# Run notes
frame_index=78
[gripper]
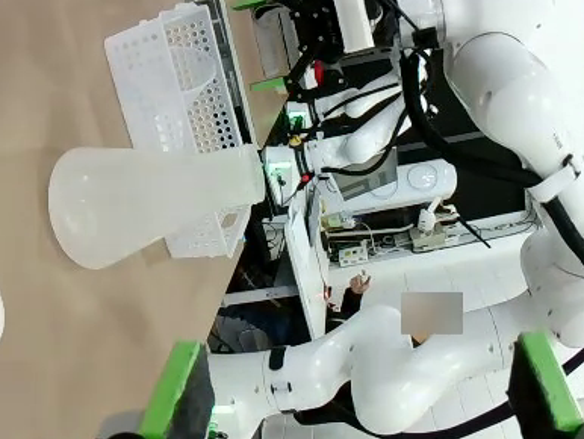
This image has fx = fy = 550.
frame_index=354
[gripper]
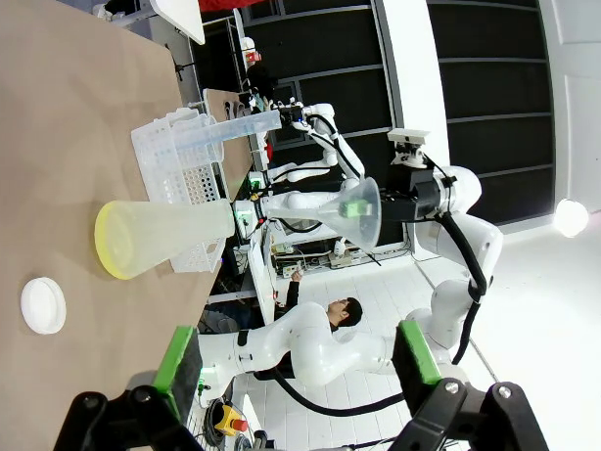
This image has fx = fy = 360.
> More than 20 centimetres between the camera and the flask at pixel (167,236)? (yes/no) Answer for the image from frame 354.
yes
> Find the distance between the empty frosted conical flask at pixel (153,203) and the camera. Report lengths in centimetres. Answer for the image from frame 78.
41.3
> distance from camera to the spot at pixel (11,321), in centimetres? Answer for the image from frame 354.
21.8
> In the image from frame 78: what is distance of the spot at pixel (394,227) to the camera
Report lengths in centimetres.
497.4
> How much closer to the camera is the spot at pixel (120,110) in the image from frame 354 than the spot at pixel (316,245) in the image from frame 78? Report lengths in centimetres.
197.3
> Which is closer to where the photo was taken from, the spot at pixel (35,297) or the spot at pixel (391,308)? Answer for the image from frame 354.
spot at pixel (35,297)
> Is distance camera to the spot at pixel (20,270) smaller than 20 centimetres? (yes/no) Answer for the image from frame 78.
no
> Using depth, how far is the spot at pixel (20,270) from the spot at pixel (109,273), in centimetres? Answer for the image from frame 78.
13.7
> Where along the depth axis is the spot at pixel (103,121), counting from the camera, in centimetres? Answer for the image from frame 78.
52.9
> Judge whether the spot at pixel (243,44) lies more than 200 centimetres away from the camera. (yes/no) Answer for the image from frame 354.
yes
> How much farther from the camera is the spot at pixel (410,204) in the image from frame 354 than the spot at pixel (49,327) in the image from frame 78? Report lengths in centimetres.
12.5
